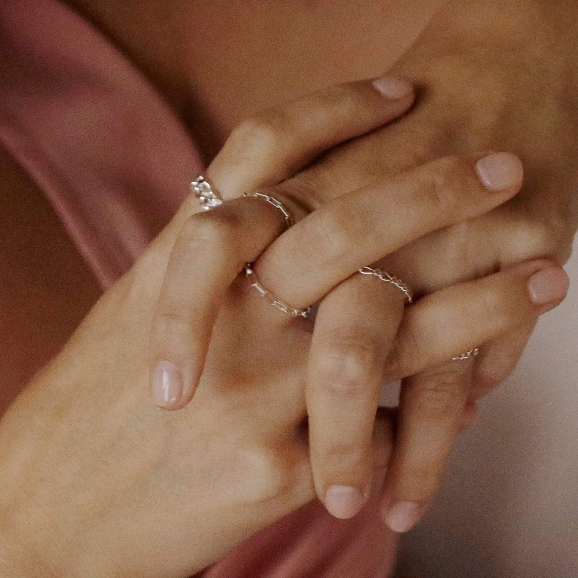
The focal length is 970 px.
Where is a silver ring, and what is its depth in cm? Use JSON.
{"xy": [273, 298], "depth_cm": 24.2}
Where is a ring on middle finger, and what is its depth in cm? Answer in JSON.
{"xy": [389, 280], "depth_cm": 24.1}
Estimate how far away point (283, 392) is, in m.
0.248
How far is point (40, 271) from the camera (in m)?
0.313
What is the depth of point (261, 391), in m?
0.247
